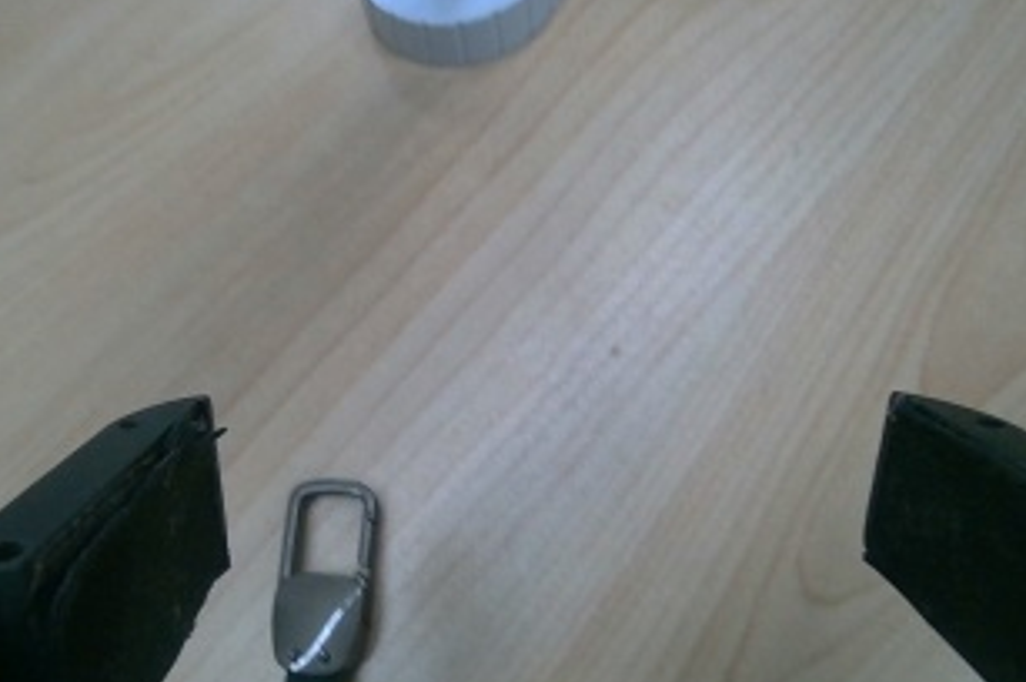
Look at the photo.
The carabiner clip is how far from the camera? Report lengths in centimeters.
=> 16 centimeters
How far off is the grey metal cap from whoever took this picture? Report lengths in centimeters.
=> 19 centimeters
